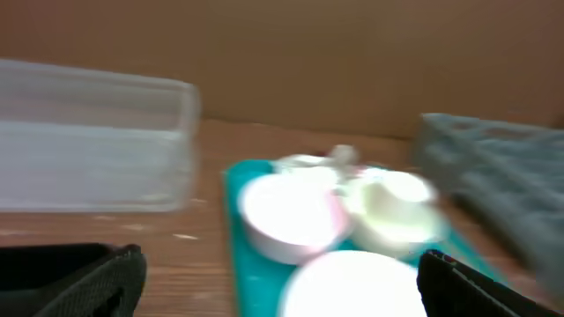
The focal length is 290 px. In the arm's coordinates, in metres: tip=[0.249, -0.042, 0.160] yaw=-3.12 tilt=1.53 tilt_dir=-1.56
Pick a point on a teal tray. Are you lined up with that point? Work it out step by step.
Teal tray: pixel (261, 276)
Where the gripper would land if lowered vertically: below the image
Offset right in the image ~ 0.027 m
Offset up in the image ~ 0.130 m
Image right, in the arm's axes = (cos(yaw), sin(yaw)) = (cos(-3.12), sin(-3.12)) = (-1.000, -0.022)
Image up, in the arm's axes = (-sin(yaw), cos(yaw)) = (0.022, -1.000)
Move = offset right * image right + offset up * image up = 0.027 * (-1.000, -0.022) + 0.130 * (0.022, -1.000) = (-0.024, -0.131) m
New position = tip + move = (0.249, -0.042) + (-0.024, -0.131) = (0.225, -0.173) m
Length of the move = sqrt((-0.024)**2 + (-0.131)**2) = 0.133 m
Lined up (within 0.02 m)? 0.133 >= 0.02, so no
